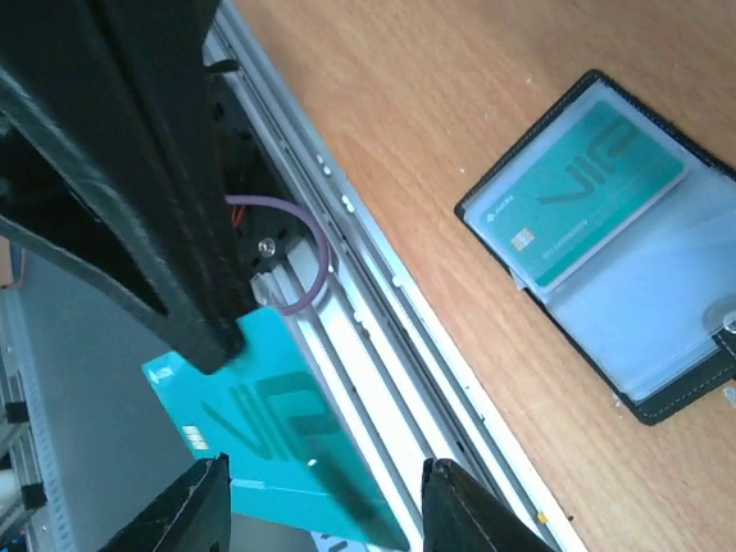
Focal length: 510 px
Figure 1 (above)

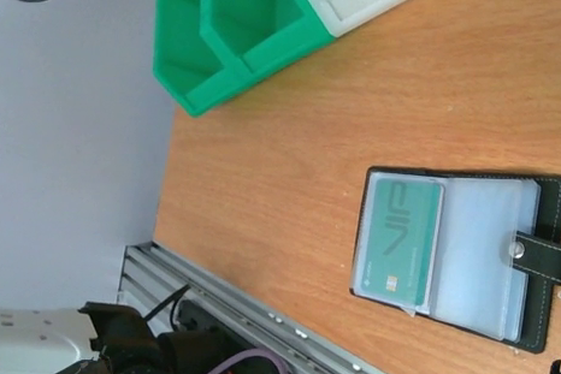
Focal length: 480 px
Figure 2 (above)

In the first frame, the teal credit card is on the right.
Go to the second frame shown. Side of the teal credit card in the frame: right.
